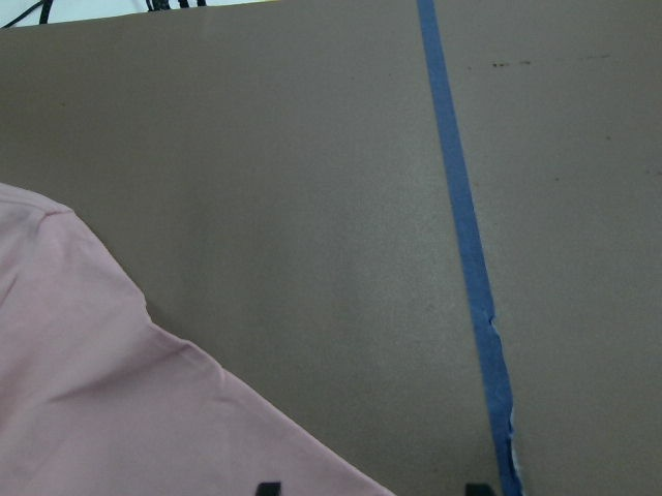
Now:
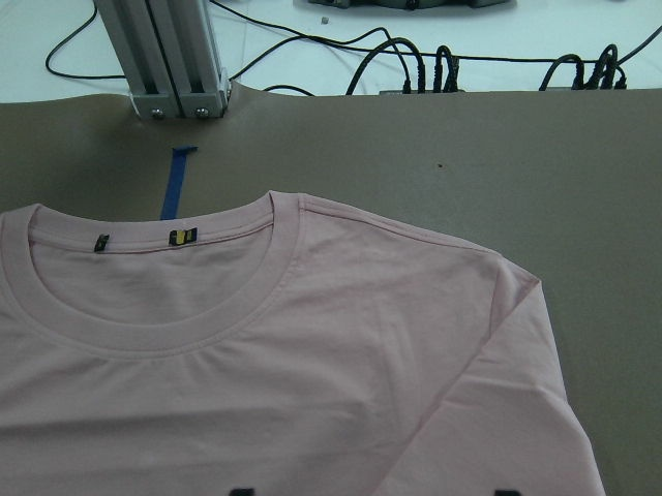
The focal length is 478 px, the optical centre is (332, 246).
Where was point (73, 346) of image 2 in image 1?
out of view
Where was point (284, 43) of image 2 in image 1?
out of view
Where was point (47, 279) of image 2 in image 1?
out of view
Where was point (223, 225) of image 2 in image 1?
out of view
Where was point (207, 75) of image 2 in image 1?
out of view
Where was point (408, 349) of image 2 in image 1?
out of view
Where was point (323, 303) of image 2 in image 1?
out of view
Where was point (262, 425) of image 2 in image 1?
out of view
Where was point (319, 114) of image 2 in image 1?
out of view
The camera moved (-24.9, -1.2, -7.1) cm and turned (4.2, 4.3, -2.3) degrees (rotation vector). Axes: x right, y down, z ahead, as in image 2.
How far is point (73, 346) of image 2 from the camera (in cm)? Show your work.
Match in image 1: out of view, so can't triangulate
Depth ≈ 26.3 cm
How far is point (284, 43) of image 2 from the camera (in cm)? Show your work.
Match in image 1: out of view, so can't triangulate
Depth ≈ 59.4 cm
